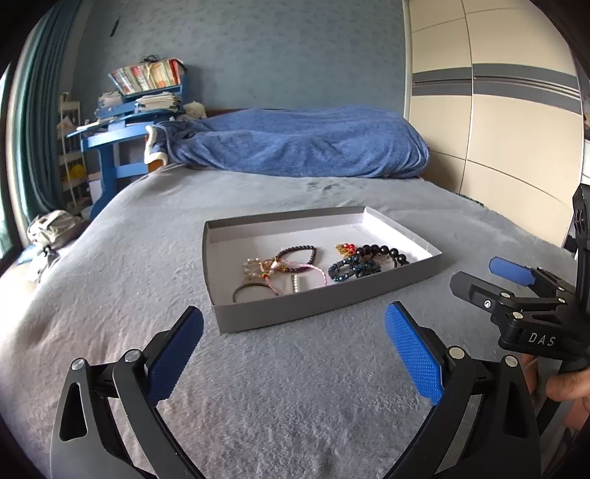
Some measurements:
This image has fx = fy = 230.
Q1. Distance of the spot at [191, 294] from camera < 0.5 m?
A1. yes

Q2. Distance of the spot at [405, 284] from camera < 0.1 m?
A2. no

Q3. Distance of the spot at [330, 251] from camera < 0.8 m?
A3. yes

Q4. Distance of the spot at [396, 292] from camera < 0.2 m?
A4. no

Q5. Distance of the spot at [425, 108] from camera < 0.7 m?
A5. no

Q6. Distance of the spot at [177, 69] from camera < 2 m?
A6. yes

